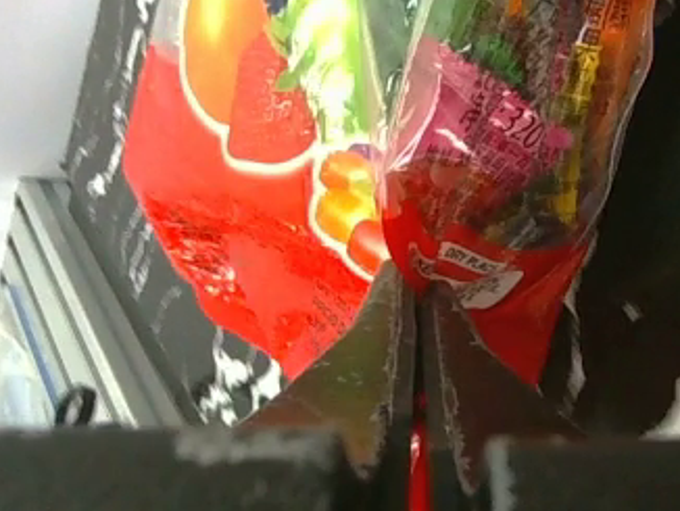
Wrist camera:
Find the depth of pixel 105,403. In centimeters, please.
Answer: 40
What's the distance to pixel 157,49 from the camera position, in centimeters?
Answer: 19
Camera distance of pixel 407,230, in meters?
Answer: 0.13
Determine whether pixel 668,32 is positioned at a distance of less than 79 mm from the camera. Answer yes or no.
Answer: No.
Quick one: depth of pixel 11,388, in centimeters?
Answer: 53
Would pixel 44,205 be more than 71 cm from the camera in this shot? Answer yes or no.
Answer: No.
